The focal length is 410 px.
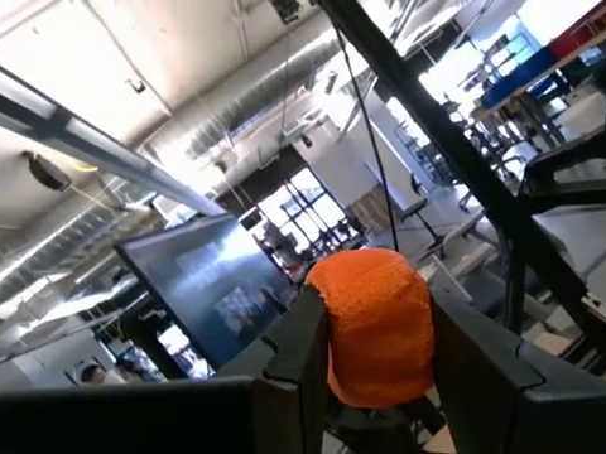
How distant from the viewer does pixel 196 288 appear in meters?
1.075

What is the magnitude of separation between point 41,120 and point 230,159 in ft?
9.985

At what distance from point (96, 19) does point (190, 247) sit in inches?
96.02

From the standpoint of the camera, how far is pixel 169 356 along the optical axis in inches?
43.35

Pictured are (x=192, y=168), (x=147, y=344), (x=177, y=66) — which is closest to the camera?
(x=147, y=344)

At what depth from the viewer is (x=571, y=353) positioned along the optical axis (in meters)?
0.600

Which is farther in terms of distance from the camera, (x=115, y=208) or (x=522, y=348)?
(x=115, y=208)

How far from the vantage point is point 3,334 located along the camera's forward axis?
4.930 metres

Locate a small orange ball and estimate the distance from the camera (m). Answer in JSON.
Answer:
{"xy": [369, 324], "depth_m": 0.091}

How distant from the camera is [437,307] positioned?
0.298ft

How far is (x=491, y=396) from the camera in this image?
0.065 meters

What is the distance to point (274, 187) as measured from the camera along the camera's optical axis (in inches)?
212.55

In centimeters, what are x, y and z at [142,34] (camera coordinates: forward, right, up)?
(319.2, -120.3, 144.8)

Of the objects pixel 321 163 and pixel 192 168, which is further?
pixel 321 163

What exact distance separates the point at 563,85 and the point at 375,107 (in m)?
2.139

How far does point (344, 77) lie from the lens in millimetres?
5200

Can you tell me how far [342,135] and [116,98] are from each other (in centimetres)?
274.4

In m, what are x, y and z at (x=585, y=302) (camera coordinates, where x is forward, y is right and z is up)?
(0.549, 0.407, -0.109)
